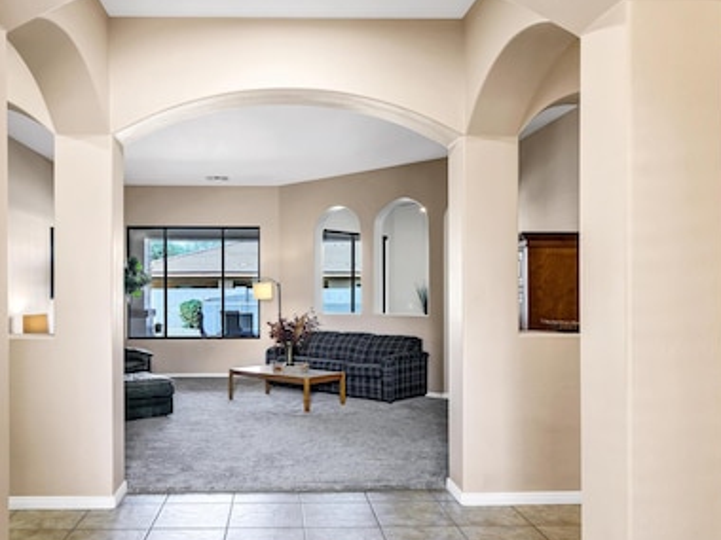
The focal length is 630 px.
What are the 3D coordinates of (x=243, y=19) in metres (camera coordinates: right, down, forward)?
(-0.72, -1.52, 3.87)

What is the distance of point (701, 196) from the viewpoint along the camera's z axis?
2.30 metres

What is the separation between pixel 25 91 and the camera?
157 inches

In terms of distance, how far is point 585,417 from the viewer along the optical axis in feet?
8.26

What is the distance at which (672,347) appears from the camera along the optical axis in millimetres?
2263

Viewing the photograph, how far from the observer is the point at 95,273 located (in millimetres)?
3734

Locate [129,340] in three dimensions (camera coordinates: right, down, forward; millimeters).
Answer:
(-3649, 1108, 9555)

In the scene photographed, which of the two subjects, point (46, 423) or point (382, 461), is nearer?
point (46, 423)

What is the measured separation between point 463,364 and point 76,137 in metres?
2.79

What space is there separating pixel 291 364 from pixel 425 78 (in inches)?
174

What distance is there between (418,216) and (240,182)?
2.95 meters

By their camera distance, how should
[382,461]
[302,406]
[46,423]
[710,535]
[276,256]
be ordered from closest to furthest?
[710,535] < [46,423] < [382,461] < [302,406] < [276,256]

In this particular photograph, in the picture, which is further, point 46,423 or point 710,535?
point 46,423

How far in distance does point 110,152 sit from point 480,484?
10.2 feet

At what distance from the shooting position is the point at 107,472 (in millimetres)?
3701

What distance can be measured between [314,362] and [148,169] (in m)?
3.46

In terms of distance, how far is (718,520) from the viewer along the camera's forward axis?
2249mm

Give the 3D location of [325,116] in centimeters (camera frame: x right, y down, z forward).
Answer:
(-37, -153, 638)

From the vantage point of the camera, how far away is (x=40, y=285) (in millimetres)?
7575

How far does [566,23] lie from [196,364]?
811 centimetres

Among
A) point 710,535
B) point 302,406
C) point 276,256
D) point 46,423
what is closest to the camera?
point 710,535

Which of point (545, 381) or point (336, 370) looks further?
point (336, 370)

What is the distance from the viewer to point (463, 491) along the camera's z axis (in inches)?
158
